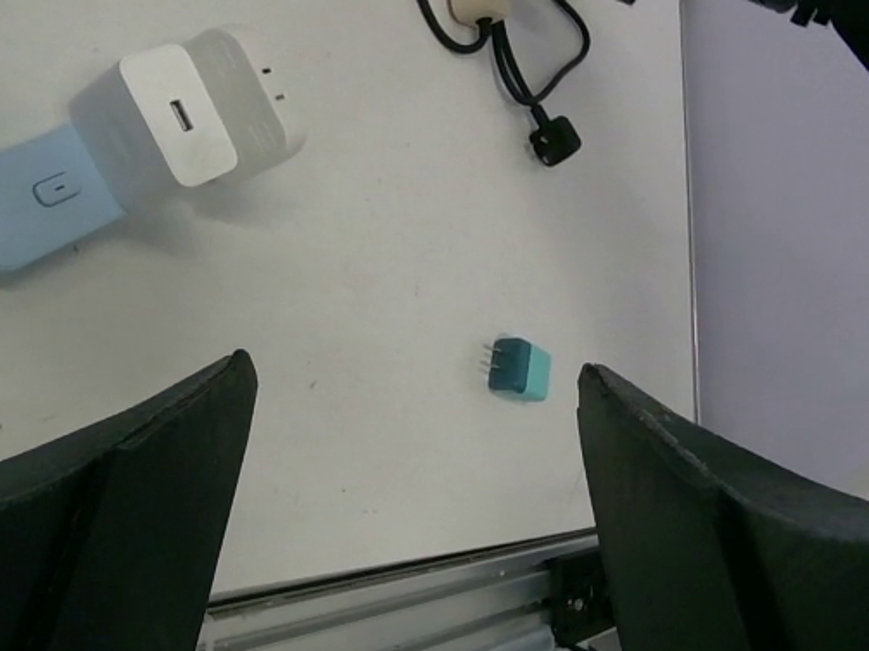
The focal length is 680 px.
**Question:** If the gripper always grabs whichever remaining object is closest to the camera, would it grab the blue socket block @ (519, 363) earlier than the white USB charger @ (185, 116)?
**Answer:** No.

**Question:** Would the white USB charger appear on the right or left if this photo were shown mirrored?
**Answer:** Right.

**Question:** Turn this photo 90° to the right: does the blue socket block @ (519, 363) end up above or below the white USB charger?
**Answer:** Below.

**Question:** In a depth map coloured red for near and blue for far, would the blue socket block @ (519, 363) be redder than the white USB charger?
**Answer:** No.

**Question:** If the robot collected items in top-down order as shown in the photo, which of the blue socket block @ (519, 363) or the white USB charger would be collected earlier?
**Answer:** The white USB charger.

